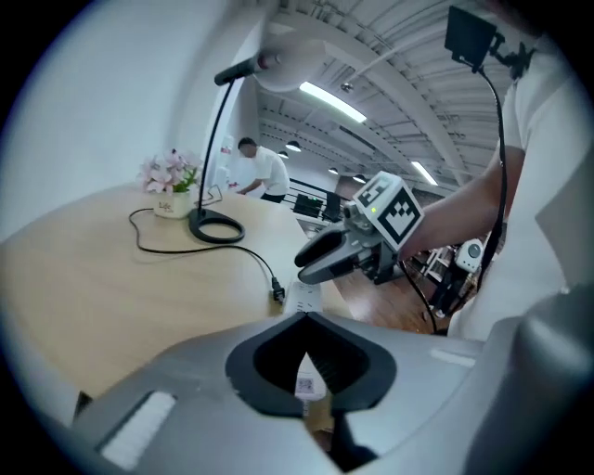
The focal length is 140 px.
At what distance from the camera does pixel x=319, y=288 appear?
24.6 centimeters
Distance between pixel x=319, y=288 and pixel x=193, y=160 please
45.8 centimeters
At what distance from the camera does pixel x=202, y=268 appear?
23.4 centimeters
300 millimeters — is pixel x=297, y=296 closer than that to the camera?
Yes
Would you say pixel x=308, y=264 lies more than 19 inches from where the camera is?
No
